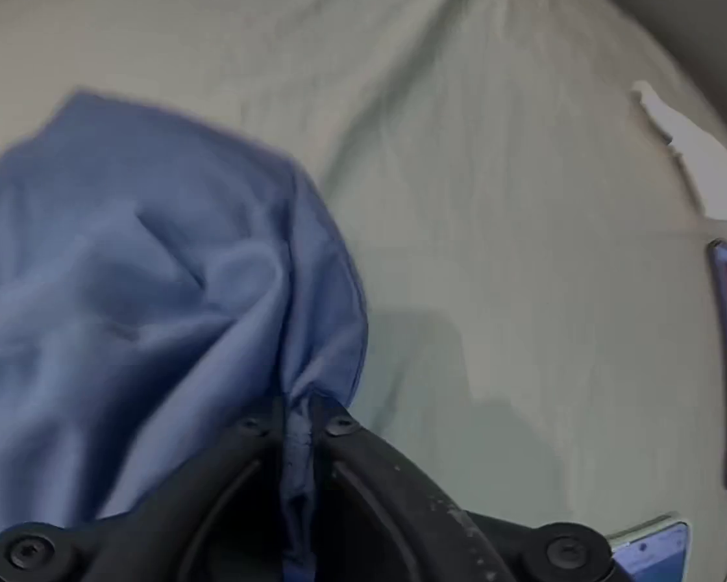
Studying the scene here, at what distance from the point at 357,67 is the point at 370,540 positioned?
25.9cm

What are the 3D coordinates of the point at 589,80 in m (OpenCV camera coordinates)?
(0.204, -0.168, 0.248)

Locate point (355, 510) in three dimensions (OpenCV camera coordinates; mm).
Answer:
(0, 47, 71)

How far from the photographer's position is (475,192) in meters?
0.186

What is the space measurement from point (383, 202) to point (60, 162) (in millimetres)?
203

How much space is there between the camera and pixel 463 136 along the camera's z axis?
0.203 metres

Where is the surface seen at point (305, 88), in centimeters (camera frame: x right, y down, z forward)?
(-3.5, -13.0, 21.2)

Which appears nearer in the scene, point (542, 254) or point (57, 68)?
point (542, 254)

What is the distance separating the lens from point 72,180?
16.2 centimetres

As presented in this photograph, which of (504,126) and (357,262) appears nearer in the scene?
(357,262)

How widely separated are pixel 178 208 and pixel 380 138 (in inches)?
4.59

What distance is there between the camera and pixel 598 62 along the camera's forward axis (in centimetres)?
26.7

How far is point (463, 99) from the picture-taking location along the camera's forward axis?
21.7 centimetres

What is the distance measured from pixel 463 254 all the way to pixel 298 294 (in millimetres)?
80

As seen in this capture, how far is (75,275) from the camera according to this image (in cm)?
13.2

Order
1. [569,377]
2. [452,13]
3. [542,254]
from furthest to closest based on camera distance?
[452,13]
[542,254]
[569,377]

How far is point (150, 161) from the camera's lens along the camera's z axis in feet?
0.561

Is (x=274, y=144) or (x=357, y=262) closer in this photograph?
(x=357, y=262)

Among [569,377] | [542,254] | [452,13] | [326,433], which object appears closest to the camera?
[326,433]

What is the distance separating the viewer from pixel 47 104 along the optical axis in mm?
203

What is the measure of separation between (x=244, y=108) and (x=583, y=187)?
217 mm

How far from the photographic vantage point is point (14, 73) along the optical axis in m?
0.229

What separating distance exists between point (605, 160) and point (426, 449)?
0.698 feet
